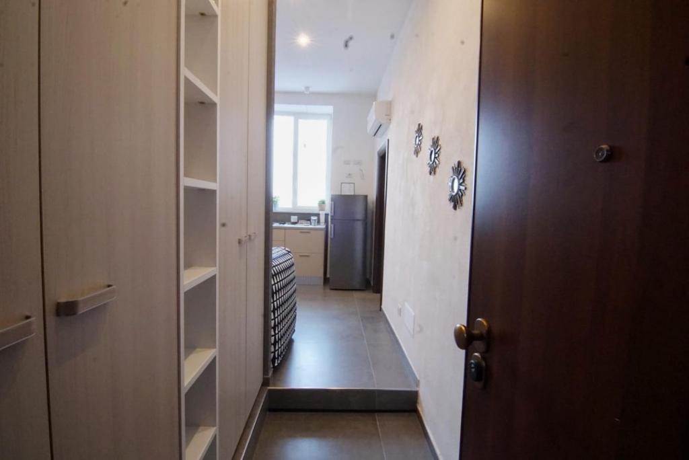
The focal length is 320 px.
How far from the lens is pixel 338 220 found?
5.09m

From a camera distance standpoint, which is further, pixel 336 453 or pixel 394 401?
pixel 394 401

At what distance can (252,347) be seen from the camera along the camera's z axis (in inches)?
73.6

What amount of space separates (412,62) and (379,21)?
0.76 metres

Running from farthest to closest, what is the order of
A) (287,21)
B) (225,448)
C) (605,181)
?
(287,21)
(225,448)
(605,181)

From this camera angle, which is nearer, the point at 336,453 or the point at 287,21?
the point at 336,453

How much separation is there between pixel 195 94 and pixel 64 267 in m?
0.72

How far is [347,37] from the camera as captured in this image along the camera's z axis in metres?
3.46

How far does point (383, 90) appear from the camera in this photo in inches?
177

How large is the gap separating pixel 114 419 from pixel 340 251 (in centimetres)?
449

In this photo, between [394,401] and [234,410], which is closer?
[234,410]

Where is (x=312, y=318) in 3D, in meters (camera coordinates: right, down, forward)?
(-0.36, 1.00, 3.64)

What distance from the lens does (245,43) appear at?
1532 mm

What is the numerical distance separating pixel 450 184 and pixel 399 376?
1.50 metres

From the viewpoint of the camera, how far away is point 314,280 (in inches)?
215

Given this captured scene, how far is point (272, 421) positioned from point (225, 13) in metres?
2.24

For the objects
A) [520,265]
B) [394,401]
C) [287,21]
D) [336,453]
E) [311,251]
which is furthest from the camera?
[311,251]

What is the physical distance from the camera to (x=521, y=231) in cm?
66

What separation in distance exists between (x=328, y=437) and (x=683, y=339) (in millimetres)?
2007

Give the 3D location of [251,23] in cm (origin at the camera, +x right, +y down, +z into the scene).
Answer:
(-47, -105, 164)

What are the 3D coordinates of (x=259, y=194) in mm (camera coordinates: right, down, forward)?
(-526, -218, 1996)

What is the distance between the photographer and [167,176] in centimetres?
81

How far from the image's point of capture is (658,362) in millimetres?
399
